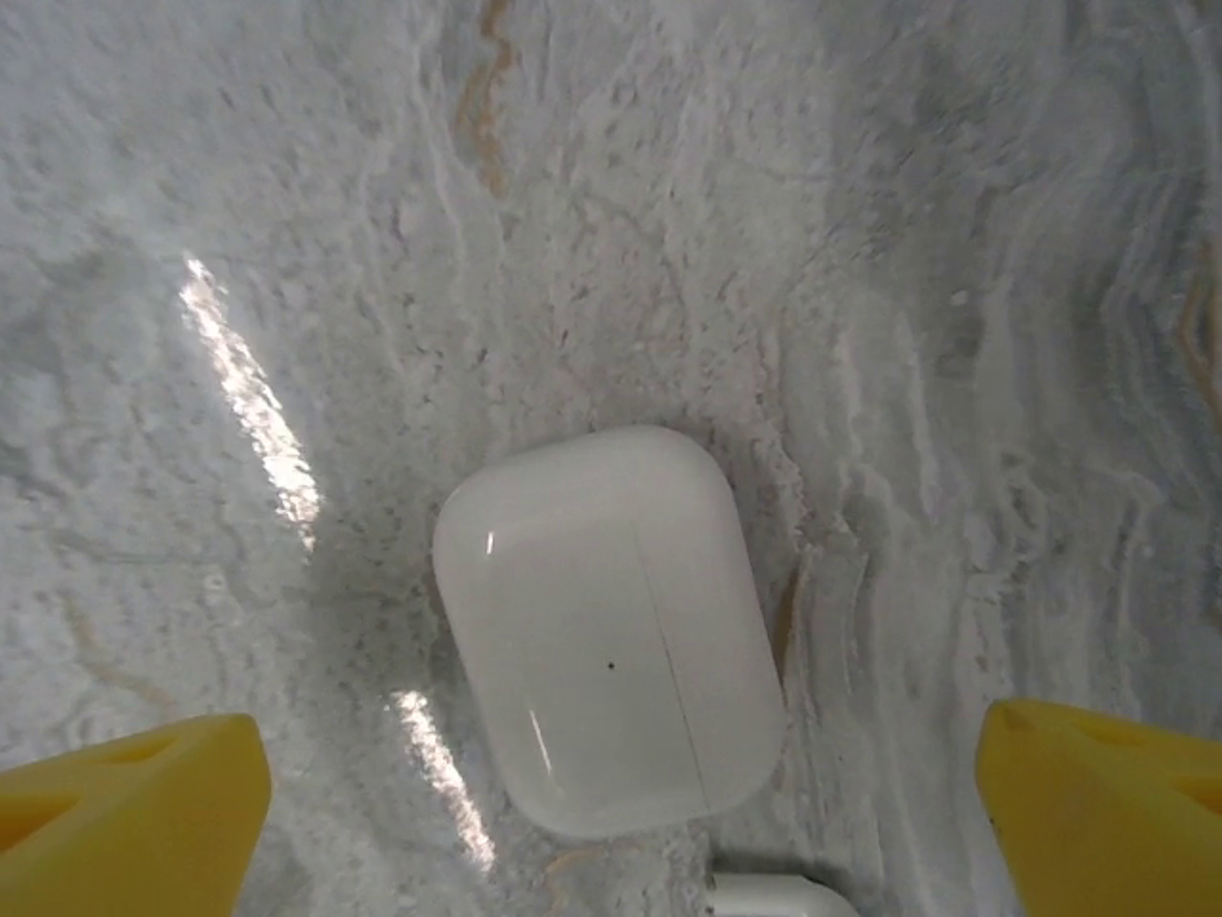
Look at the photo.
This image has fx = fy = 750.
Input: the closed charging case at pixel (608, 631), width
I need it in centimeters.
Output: 4.3 centimeters
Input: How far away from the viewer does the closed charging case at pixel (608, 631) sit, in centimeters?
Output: 10.6 centimeters
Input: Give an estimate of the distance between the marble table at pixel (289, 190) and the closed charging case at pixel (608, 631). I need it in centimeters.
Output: 8.1 centimeters
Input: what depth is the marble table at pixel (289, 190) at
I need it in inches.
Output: 4.4 inches
